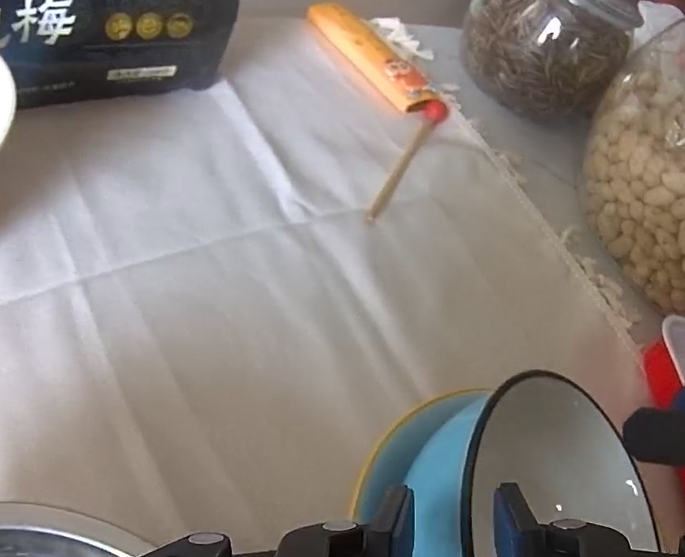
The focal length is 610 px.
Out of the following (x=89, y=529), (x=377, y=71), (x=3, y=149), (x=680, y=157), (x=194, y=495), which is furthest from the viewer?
(x=377, y=71)

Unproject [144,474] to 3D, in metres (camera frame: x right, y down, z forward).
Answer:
(-0.090, 0.083, 0.249)

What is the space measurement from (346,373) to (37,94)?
0.27m

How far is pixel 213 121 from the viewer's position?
0.40 metres

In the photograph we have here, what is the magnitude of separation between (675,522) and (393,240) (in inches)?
10.23

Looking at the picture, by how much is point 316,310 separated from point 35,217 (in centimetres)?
17.0

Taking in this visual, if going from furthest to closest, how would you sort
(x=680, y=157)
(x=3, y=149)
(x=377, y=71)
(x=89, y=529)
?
(x=377, y=71), (x=680, y=157), (x=3, y=149), (x=89, y=529)

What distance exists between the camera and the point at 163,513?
9.48 inches

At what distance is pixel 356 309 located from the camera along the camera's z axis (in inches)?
13.61

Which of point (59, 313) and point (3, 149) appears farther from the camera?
point (3, 149)

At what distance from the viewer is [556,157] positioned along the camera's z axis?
21.11 inches

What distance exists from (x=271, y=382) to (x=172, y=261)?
0.09m

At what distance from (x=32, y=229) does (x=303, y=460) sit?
19.2 cm

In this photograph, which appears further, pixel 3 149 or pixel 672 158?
pixel 672 158

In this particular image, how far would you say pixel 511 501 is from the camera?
0.391 ft

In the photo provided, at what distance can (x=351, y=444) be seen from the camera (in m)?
0.29

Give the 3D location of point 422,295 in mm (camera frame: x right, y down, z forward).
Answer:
(49, 10, 370)

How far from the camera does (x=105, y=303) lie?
294 mm

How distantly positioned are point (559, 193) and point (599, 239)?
5.6cm

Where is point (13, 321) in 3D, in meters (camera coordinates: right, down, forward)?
(-0.164, 0.016, 0.270)

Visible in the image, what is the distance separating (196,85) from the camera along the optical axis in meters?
0.41

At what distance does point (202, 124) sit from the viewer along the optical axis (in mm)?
397
